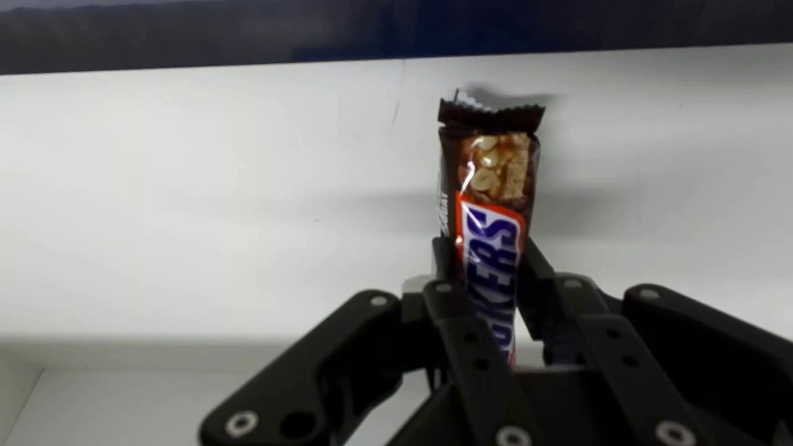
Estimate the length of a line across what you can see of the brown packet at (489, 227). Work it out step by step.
Real size: about 2.9 cm
Edges: (440, 222), (527, 231)
Size in pixels = sqrt((527 - 440)^2 + (231 - 222)^2) = 87 px
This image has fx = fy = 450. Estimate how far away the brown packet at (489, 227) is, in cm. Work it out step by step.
Distance from the camera = focal length * real size / size in pixels = 450 * 2.9 / 87 = 15.0 cm
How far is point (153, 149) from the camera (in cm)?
19.9
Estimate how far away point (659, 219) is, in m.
0.220
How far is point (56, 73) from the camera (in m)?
0.185
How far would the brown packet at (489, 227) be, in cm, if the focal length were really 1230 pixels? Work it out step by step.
Distance from the camera = focal length * real size / size in pixels = 1230 * 2.9 / 87 = 41.0 cm
